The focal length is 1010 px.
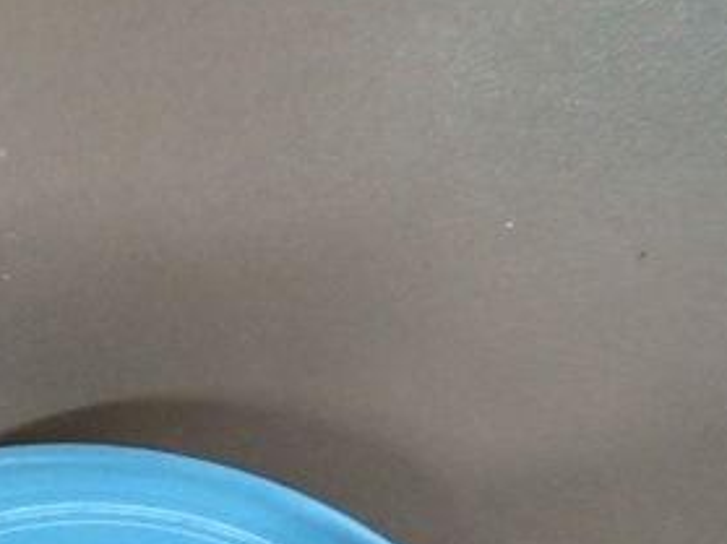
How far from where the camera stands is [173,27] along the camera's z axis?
192mm

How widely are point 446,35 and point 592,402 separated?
2.99 inches

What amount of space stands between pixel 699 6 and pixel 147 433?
13.2cm

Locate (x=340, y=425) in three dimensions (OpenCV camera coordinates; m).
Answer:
(-0.005, 0.031, 0.199)

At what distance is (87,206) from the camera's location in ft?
0.632

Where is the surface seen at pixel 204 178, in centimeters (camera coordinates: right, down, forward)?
(-3.1, -1.8, 19.4)

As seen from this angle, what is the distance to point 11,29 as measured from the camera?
7.47 inches

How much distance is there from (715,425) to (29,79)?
0.149 metres

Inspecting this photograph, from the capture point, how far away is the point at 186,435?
19.7 centimetres

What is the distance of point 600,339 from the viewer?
0.201 m

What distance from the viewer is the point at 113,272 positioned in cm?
19.4

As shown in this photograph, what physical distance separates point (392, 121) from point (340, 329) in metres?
0.041

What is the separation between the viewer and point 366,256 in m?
0.197

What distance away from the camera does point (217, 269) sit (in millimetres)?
195

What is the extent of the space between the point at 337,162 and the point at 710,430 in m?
0.091

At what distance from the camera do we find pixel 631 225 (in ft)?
0.657

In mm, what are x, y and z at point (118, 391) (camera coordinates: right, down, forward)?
(-49, 24, 196)

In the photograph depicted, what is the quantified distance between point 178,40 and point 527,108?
0.067 meters
